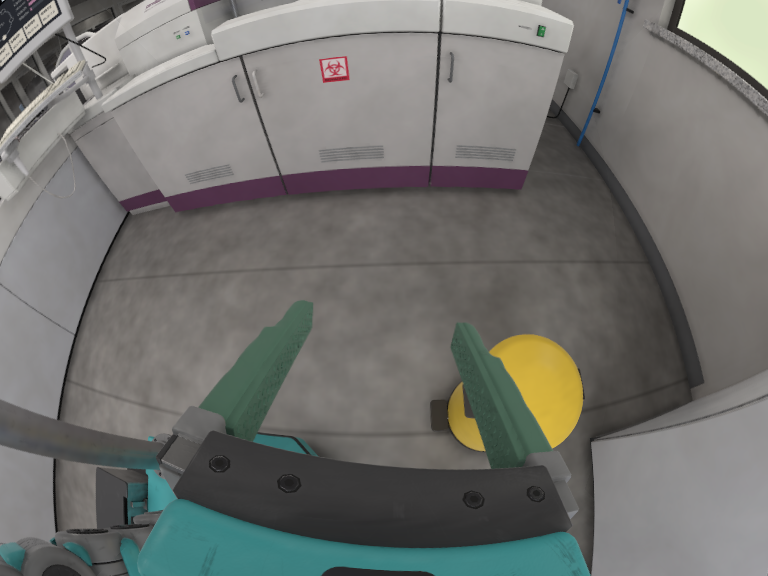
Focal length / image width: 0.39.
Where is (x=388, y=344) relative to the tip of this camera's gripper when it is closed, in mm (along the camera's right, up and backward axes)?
(15, -162, -786)

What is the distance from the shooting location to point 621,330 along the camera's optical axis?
0.914 meters

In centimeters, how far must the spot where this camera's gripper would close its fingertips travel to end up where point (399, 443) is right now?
76.6

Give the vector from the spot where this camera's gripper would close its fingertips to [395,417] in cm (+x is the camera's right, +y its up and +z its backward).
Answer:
(3.5, -36.7, -66.8)

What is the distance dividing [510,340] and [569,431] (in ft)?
0.758

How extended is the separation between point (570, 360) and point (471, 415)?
0.243m

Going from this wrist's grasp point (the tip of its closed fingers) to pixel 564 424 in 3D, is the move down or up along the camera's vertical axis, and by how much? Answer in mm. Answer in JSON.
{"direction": "down", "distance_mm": 241}

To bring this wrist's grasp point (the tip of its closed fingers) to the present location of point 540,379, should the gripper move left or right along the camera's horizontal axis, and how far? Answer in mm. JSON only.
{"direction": "right", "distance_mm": 299}

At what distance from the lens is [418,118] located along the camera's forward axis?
0.970 metres

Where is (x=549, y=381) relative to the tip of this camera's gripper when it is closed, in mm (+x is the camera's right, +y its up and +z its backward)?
(318, -158, -325)

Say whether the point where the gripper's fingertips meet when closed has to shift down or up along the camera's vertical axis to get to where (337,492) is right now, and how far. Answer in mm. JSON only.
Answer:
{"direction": "down", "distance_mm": 18}

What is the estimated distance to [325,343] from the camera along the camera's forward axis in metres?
0.962

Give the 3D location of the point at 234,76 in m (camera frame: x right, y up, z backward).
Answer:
(-0.512, 0.725, -0.747)

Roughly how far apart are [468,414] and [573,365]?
249 millimetres

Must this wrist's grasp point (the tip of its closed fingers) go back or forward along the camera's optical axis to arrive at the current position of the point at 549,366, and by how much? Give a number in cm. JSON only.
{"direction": "forward", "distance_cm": 34.1}

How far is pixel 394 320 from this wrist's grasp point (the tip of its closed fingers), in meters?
0.832

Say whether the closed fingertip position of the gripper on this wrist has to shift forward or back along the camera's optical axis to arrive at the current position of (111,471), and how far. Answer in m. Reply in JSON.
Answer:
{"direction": "forward", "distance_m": 0.160}

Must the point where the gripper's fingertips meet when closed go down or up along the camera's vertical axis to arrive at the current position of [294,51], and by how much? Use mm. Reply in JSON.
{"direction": "up", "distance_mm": 786}

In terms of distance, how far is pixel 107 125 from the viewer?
83.5cm

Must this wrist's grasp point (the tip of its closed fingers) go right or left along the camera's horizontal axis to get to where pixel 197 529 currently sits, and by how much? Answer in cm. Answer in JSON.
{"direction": "left", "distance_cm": 3.1}
